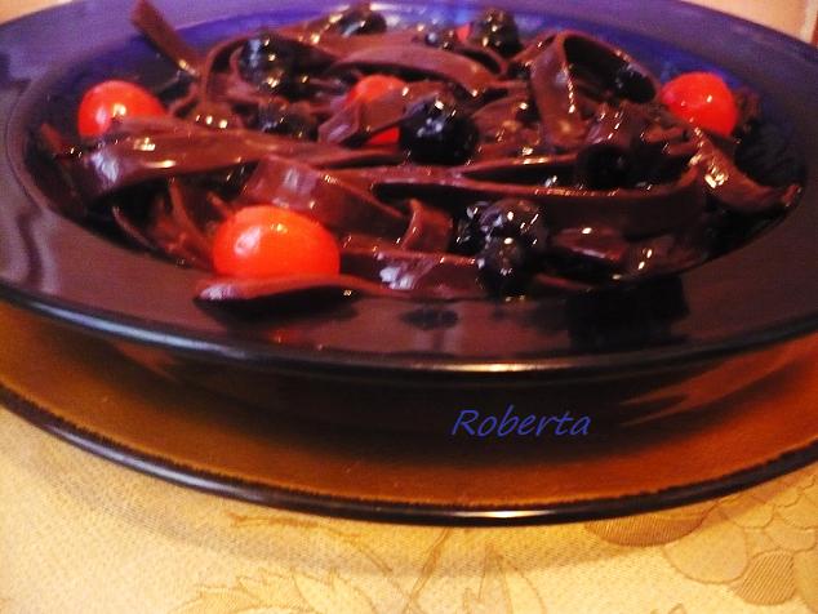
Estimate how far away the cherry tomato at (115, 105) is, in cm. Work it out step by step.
Edge pixels: (77, 130), (162, 103)
True span ≈ 2.3 cm
Apparent span = sqrt((162 - 77)^2 + (130 - 103)^2) = 89 px
Focal length ≈ 830 px
Depth = focal length * true span / apparent span = 830 * 2.3 / 89 = 21.4 cm
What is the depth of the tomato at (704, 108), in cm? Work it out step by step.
Edge pixels: (663, 85), (737, 123)
True span ≈ 2.3 cm
Apparent span = sqrt((737 - 663)^2 + (123 - 85)^2) = 83 px
Depth = focal length * true span / apparent span = 830 * 2.3 / 83 = 23.0 cm
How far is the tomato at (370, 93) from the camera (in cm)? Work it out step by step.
Edge pixels: (375, 74), (375, 145)
True span ≈ 1.9 cm
Apparent span = 145 - 74 = 71 px
Depth = focal length * true span / apparent span = 830 * 1.9 / 71 = 22.2 cm
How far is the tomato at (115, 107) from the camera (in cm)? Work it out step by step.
Edge pixels: (77, 131), (162, 104)
True span ≈ 2.3 cm
Apparent span = sqrt((162 - 77)^2 + (131 - 104)^2) = 89 px
Depth = focal length * true span / apparent span = 830 * 2.3 / 89 = 21.4 cm
